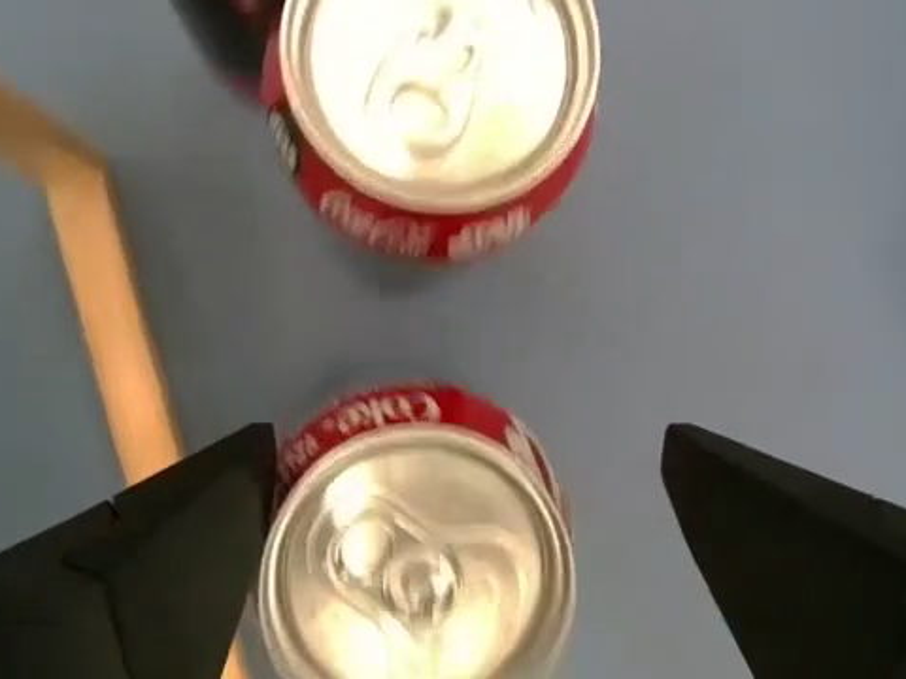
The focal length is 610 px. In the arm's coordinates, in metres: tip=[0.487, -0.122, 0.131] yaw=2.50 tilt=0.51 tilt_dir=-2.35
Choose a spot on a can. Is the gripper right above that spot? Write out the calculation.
Can: at (433, 93)
Going straight down, the gripper lands at: (471, 452)
Offset right in the picture ≈ -0.008 m
Offset up in the picture ≈ 0.060 m
Picture right, in the arm's axes = (cos(yaw), sin(yaw)) = (cos(2.50), sin(2.50)) = (-0.801, 0.598)
Picture up, in the arm's axes = (-sin(yaw), cos(yaw)) = (-0.598, -0.801)
Move = offset right * picture right + offset up * picture up = -0.008 * (-0.801, 0.598) + 0.060 * (-0.598, -0.801) = (-0.029, -0.053) m
New position = tip + move = (0.487, -0.122) + (-0.029, -0.053) = (0.458, -0.175) m
Distance to move = sqrt((-0.029)^2 + (-0.053)^2) = 0.060 m
Lined up (within 0.02 m)? 0.060 >= 0.02, so no
